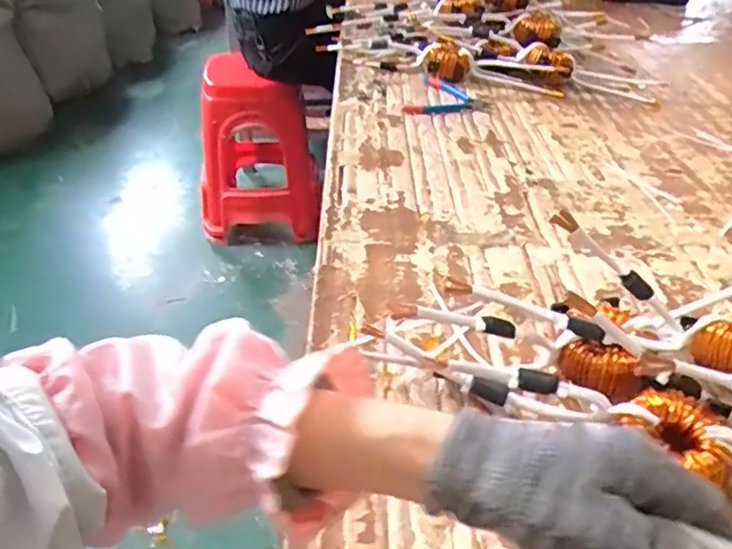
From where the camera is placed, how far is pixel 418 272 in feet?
2.032

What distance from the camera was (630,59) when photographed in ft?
3.600

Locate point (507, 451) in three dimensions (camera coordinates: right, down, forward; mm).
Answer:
(58, 73, 246)

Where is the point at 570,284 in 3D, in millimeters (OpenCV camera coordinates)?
(211, 10, 617)

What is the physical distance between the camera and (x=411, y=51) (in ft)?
3.361

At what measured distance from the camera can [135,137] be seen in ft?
7.580

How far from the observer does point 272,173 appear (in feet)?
6.129

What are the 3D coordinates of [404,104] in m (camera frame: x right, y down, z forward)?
(0.059, -0.262, 0.917)

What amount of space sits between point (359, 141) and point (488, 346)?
402mm

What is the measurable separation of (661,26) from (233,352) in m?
1.337

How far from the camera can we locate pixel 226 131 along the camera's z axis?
1516mm

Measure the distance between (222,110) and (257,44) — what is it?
0.754ft

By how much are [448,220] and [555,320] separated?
0.240 m

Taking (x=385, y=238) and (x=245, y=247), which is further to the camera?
(x=245, y=247)

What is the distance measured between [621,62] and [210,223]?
3.750 feet

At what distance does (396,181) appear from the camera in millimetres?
758

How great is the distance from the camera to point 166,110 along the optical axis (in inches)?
96.15

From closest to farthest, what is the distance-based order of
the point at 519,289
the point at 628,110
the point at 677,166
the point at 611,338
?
the point at 611,338 → the point at 519,289 → the point at 677,166 → the point at 628,110

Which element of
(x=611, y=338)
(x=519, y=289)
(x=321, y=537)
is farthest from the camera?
(x=519, y=289)

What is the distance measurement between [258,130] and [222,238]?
1.116 feet

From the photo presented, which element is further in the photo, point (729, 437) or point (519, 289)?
point (519, 289)

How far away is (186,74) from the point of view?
2.430 m

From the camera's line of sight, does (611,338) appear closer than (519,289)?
Yes
